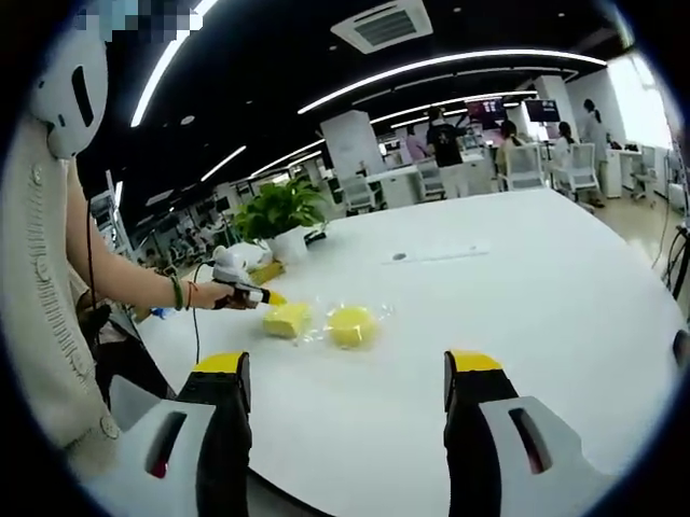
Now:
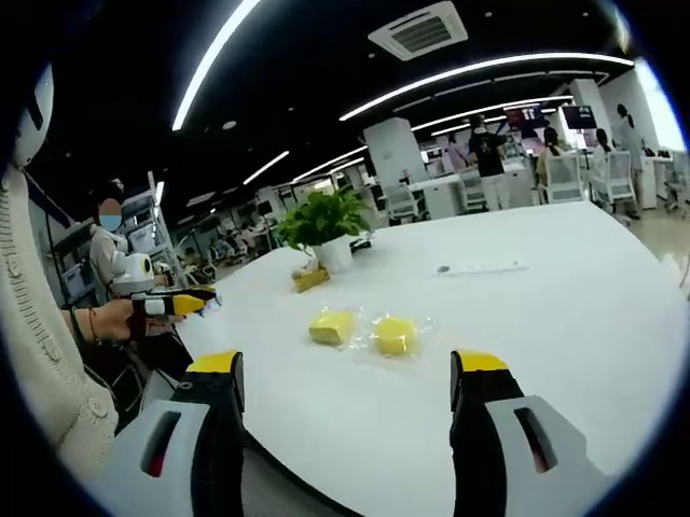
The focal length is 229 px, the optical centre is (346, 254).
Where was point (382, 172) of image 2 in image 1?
[339, 165]
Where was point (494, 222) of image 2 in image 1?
[453, 209]
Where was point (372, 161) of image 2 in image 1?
[330, 154]
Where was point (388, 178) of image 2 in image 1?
[345, 170]
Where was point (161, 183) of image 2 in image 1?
[119, 183]
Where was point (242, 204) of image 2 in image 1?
[200, 201]
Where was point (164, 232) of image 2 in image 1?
[123, 234]
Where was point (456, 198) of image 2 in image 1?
[414, 189]
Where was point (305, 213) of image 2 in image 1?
[258, 206]
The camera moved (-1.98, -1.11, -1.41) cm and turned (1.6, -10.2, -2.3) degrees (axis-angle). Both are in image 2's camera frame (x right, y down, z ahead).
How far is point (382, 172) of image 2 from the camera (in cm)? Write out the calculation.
In image 1: (339, 165)
Lens distortion: small
Without the rotation = (339, 165) rotated by (-1.6, 10.2, 2.3) degrees = (383, 172)
Disparity in x = 383 - 382 = 1 px, too small to triangulate
Depth by eye: about 531.5 cm
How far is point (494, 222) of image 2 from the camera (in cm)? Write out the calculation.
In image 1: (453, 209)
Lens distortion: too large to triangulate
Depth by eye: about 80.6 cm
